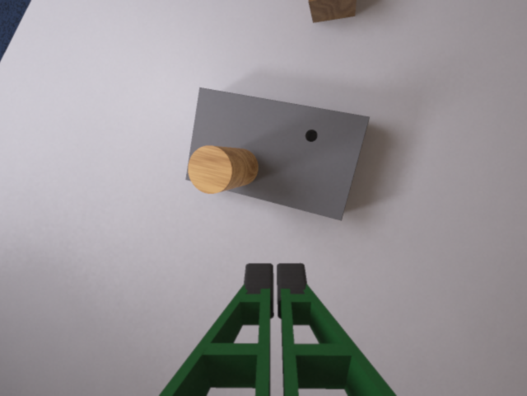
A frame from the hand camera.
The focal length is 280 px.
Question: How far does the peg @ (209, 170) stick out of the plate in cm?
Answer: 6.3

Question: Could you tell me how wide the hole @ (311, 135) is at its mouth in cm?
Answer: 1.0

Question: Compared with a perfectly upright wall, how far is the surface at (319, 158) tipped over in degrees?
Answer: 90

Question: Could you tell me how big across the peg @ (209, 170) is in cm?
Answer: 3.4

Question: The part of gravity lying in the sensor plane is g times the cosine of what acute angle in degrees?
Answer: 72

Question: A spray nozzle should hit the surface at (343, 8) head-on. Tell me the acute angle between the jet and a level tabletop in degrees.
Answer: 0

